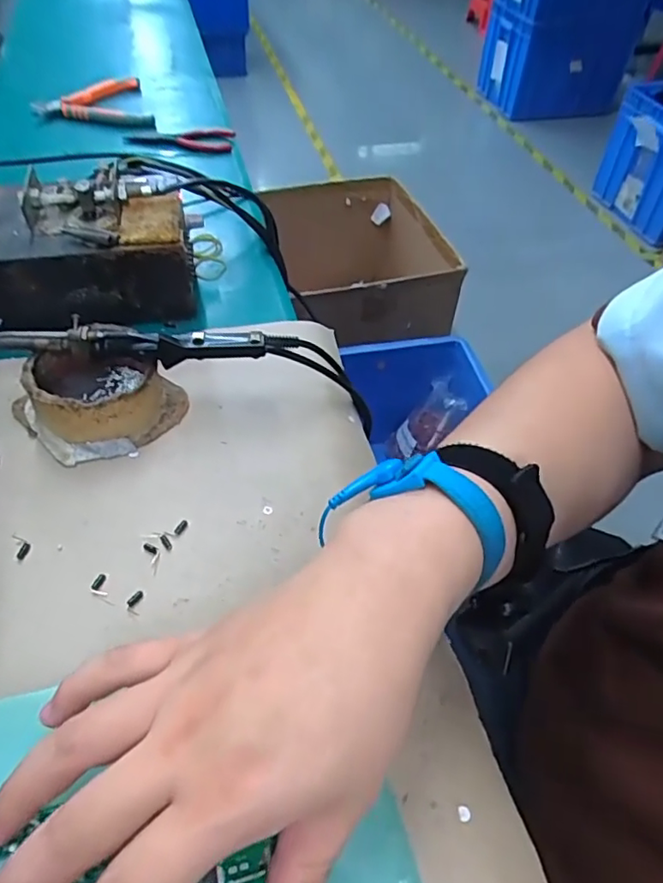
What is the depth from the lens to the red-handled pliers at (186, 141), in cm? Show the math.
Edge pixels: (125, 141), (234, 141)
True span parallel to the image plane: about 12.9 cm
Apparent span = 234 - 125 = 109 px
Focal length: about 580 px
Depth = focal length * true span / apparent span = 580 * 12.9 / 109 = 68.6 cm
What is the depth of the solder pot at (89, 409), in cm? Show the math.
Edge pixels: (12, 405), (181, 420)
True span parallel to the image plane: about 11.5 cm
Apparent span = sqrt((181 - 12)^2 + (420 - 405)^2) = 170 px
Depth = focal length * true span / apparent span = 580 * 11.5 / 170 = 39.2 cm
